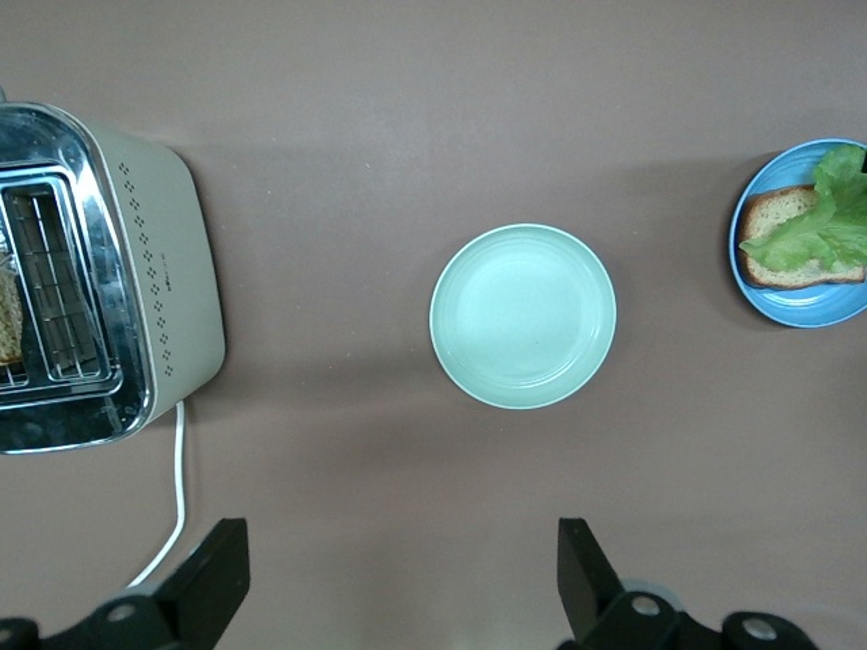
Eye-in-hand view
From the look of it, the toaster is 37.0 cm from the camera.
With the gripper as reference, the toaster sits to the left.
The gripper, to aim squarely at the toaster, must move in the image up.
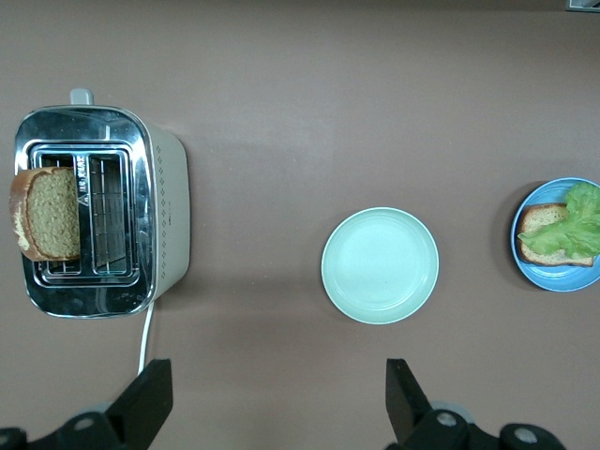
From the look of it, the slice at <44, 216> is 38.9 cm from the camera.
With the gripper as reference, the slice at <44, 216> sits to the left.
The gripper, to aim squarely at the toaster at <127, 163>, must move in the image up.
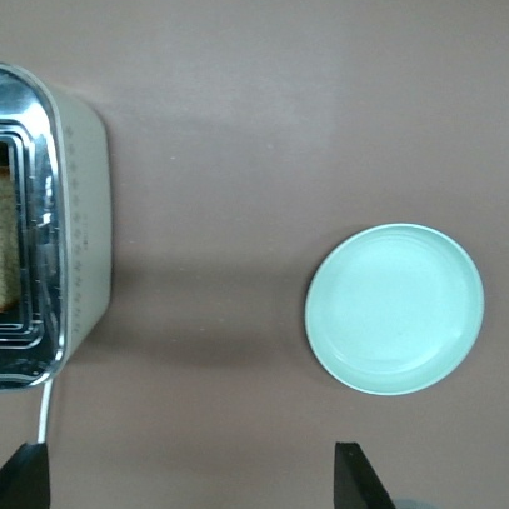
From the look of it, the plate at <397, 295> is 55.2 cm from the camera.
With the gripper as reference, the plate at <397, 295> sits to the right.
